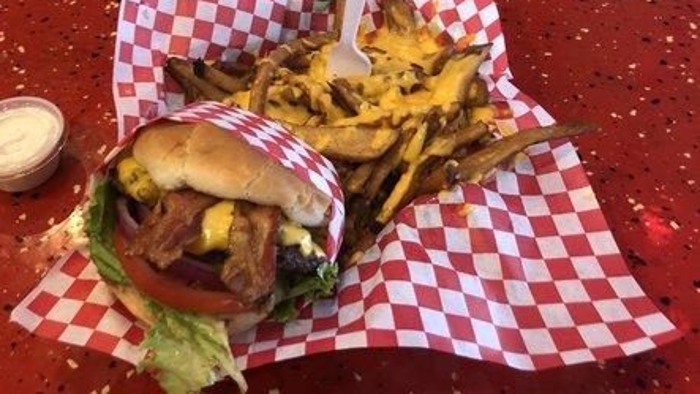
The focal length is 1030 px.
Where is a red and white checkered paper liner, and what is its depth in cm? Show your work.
Position in the image: (435, 247)
Opposite edges: (117, 71), (677, 333)
Size in the image = √((677 - 117)² + (333 - 71)²) = 618 px
Real size ≈ 33.8 cm
Distance = focal length · real size / size in the image = 1030 · 33.8 / 618 = 56.3 cm
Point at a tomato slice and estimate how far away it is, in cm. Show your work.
Position in the image: (176, 287)
Opposite edges: (116, 253), (244, 312)
Size in the image = √((244 - 116)² + (312 - 253)²) = 141 px
Real size ≈ 7.1 cm
Distance = focal length · real size / size in the image = 1030 · 7.1 / 141 = 51.9 cm
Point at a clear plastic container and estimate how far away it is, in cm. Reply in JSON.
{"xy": [13, 143], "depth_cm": 63.2}
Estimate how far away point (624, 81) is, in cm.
68.9
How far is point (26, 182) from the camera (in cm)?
62.2
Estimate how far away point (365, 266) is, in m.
0.559
